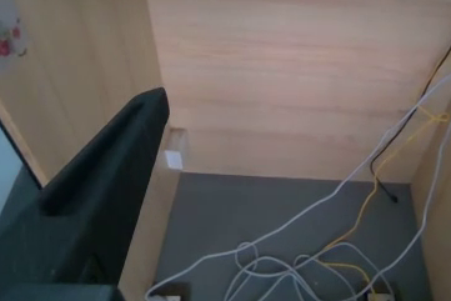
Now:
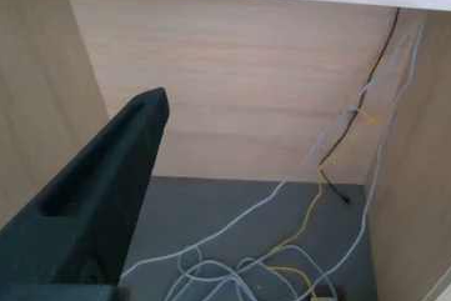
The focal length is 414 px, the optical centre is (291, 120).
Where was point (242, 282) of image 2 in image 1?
[300, 278]
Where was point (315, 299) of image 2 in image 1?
[373, 295]
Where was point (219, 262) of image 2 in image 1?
[275, 259]
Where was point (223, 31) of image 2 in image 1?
[294, 32]
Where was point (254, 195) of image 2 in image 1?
[311, 193]
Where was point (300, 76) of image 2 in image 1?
[364, 76]
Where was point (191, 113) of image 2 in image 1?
[252, 111]
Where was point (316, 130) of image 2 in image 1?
[372, 129]
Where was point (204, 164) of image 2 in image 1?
[256, 162]
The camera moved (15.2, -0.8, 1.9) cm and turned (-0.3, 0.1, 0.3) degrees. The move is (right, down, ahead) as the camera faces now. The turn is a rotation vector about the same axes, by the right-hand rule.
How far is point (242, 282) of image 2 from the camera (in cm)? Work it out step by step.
Same point in image 1: (300, 278)
Lens distortion: small
Corrected for the turn = (300, 278) rotated by (0.3, -0.1, -0.3) degrees = (300, 275)
Disparity in x = 300 − 242 = 58 px
Pixels from centre = 300 − 291 = 9 px
Depth = (focal length × move right − pixels from centre × move ahead) ÷ disparity = (414 × 15.2 − 9 × 1.9) ÷ 58 = (6292.8 − 17.1) ÷ 58 = 6275.7 ÷ 58 = 108.2 cm
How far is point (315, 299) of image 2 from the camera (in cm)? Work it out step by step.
Same point in image 1: (373, 295)
Lens distortion: small
Corrected for the turn = (373, 295) rotated by (0.3, -0.1, -0.3) degrees = (373, 292)
Disparity in x = 373 − 315 = 58 px
Pixels from centre = 373 − 291 = 82 px
Depth = (focal length × move right − pixels from centre × move ahead) ÷ disparity = (414 × 15.2 − 82 × 1.9) ÷ 58 = (6292.8 − 155.8) ÷ 58 = 6137 ÷ 58 = 105.8 cm
